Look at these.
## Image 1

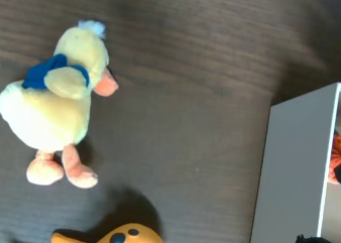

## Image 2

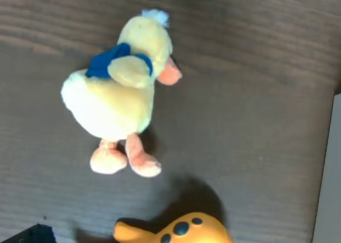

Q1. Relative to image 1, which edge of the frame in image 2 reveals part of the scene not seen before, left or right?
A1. left

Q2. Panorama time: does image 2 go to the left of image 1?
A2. yes

